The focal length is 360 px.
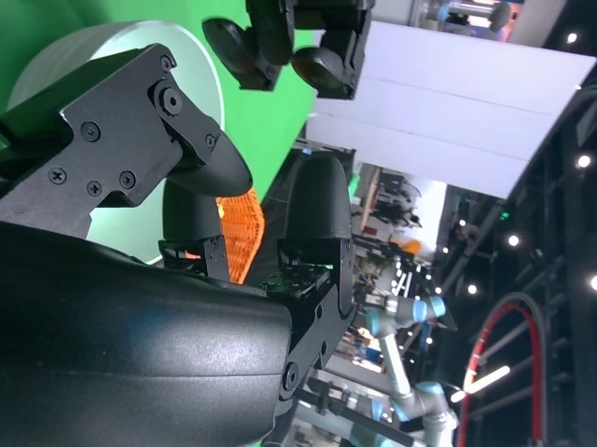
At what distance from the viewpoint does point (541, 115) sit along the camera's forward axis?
82.14 inches

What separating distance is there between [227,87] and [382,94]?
79.06 inches

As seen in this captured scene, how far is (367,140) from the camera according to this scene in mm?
2641

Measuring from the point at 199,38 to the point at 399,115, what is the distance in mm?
2154

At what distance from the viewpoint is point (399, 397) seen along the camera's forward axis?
5.116 feet

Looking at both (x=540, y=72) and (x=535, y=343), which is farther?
(x=535, y=343)

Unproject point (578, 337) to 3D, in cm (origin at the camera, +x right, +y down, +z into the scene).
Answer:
(232.2, 97.0, 301.7)

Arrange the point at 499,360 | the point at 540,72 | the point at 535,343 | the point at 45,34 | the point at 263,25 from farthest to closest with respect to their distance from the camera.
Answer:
the point at 499,360
the point at 535,343
the point at 540,72
the point at 45,34
the point at 263,25

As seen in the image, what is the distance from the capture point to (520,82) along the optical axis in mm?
2001

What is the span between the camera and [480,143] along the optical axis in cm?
233.4

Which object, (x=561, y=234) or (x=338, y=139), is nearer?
(x=338, y=139)

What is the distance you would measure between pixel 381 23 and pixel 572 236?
9.506ft

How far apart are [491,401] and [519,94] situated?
3.843 metres

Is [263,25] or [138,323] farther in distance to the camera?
[263,25]

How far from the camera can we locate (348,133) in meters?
2.667

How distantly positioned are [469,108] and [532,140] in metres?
0.434

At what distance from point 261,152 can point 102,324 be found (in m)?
0.704

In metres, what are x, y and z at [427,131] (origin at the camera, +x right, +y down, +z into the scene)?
(0.831, -0.609, 2.411)

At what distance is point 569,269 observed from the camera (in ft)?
11.154

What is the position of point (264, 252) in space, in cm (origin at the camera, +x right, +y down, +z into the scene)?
(-11.7, 9.0, 109.1)

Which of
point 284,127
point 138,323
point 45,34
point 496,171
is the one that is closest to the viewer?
point 138,323

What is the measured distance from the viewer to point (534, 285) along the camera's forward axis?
158.07 inches

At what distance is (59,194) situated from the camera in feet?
0.193
